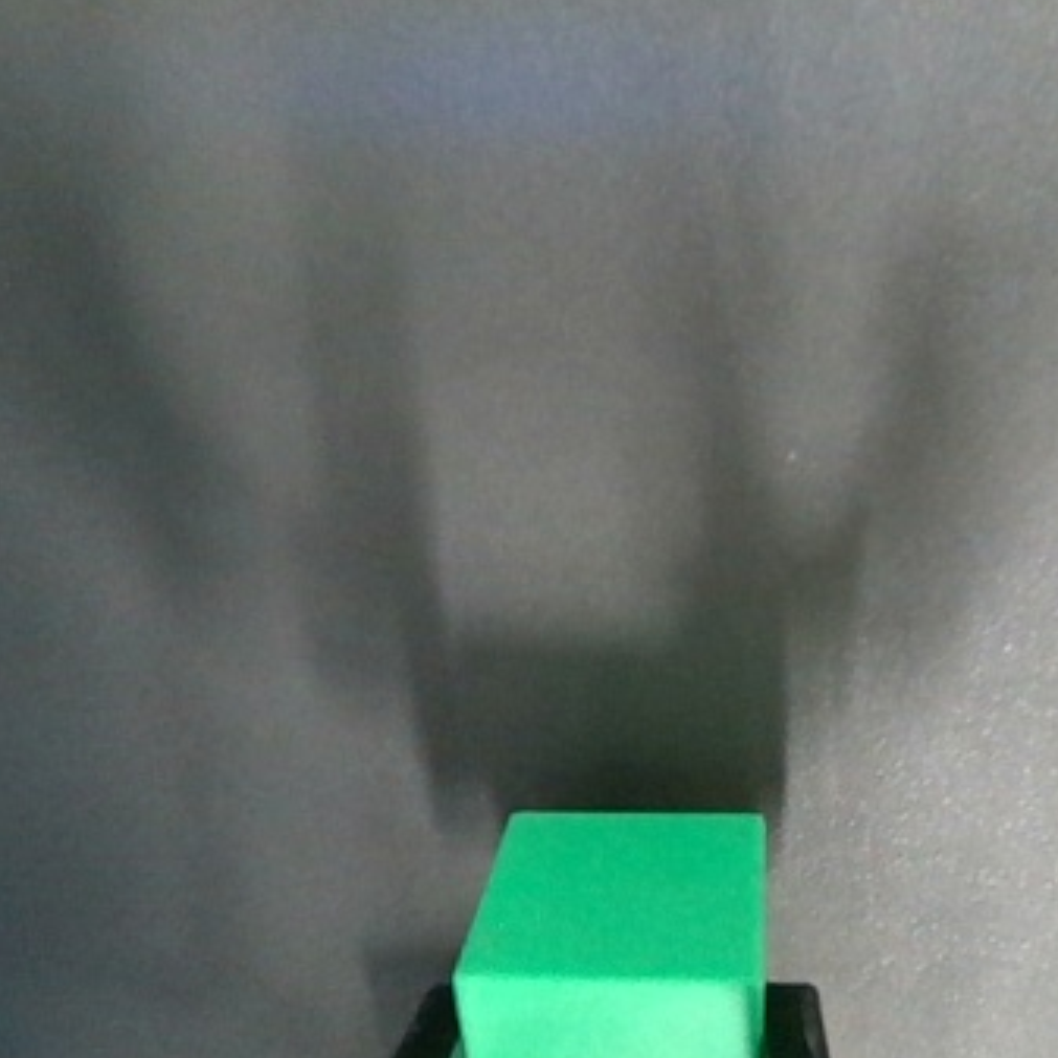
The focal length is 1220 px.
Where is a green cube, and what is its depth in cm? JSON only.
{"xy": [613, 1003], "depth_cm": 13.8}
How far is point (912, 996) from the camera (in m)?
0.19
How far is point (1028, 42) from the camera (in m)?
0.13
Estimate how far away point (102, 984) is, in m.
0.20
